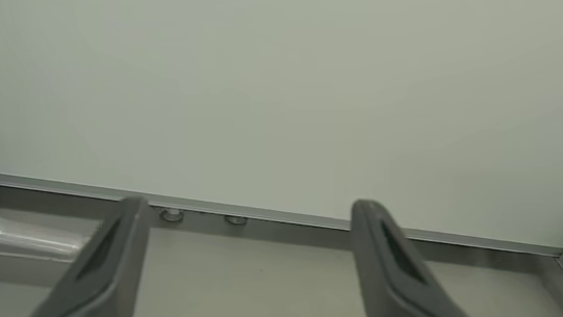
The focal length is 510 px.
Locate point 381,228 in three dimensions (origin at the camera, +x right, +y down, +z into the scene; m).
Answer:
(0.019, 0.013, 0.097)

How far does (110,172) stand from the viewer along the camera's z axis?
69.7 centimetres

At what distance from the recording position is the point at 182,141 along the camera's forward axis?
0.685 meters

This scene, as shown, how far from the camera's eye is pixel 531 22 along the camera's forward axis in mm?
655

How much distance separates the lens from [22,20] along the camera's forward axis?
0.570 metres

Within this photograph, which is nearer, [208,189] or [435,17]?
[435,17]

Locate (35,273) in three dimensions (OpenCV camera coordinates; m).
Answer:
(-0.332, 0.156, 0.652)

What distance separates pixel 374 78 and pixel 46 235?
0.457 m

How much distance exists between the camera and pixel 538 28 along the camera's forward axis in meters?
0.661

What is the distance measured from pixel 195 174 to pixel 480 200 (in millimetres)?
439

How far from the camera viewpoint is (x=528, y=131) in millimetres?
745

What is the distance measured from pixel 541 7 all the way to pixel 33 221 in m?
0.742

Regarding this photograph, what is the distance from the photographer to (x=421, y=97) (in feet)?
2.275

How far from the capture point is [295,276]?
778 millimetres

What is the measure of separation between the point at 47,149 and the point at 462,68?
1.829ft

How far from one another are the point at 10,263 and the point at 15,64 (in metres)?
0.269

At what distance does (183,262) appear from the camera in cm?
74.2

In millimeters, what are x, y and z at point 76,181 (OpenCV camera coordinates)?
(-291, 32, 698)

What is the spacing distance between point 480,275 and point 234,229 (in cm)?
43.0

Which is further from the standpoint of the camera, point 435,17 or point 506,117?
point 506,117
